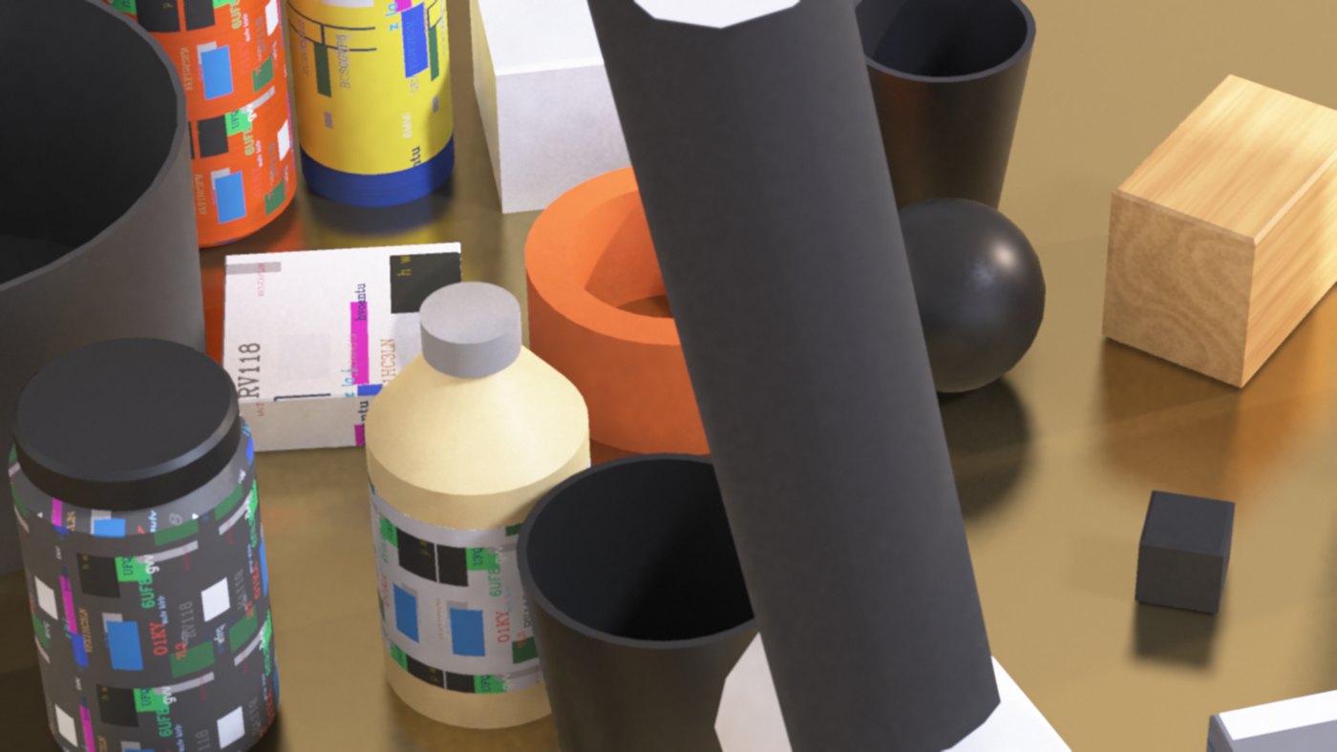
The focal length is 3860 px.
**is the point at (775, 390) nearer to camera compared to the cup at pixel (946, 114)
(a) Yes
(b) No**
(a)

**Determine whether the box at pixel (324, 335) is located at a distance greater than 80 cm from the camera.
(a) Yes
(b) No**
(a)

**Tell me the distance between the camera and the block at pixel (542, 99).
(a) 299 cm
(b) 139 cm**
(b)

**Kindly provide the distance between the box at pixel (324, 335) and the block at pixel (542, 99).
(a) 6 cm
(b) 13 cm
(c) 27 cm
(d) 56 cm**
(b)

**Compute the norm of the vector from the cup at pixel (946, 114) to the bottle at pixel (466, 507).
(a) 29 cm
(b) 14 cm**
(a)

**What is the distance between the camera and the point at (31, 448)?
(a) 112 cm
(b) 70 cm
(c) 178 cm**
(a)

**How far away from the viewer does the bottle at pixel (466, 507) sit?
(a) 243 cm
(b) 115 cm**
(b)

